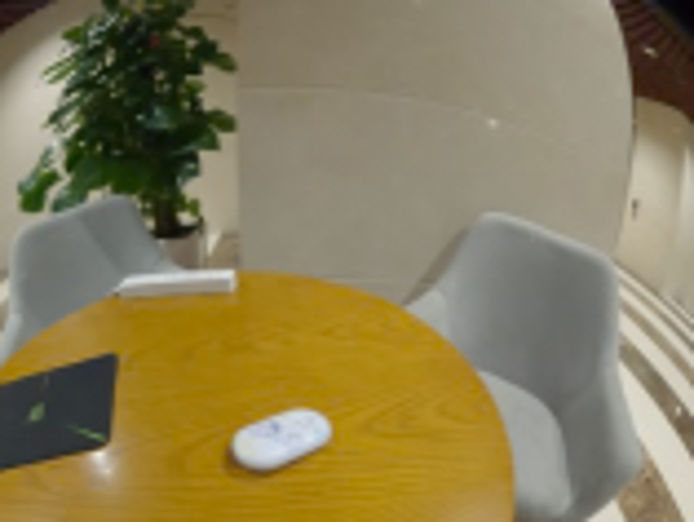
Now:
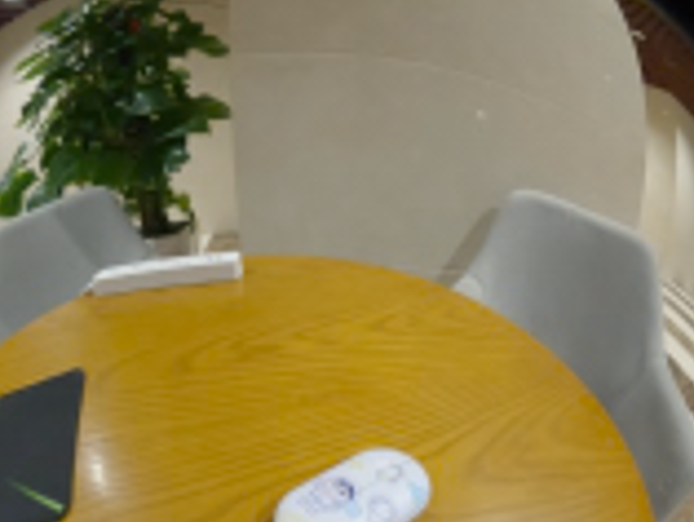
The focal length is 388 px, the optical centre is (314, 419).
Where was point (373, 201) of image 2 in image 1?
[356, 222]
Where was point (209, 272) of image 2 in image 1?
[211, 285]
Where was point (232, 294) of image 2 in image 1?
[226, 303]
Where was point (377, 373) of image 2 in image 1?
[316, 365]
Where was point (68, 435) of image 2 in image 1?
[107, 396]
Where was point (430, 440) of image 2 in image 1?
[340, 408]
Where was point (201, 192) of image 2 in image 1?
[210, 195]
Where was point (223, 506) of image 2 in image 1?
[205, 438]
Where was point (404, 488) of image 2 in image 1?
[311, 431]
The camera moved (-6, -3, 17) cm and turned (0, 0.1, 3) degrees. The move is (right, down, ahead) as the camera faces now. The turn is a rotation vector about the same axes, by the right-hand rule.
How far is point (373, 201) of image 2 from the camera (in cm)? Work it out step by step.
Same point in image 1: (356, 222)
Lens distortion: too large to triangulate
Depth: about 88.9 cm
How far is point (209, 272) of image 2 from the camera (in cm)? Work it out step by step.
Same point in image 1: (211, 285)
Lens distortion: too large to triangulate
Depth: about 50.6 cm
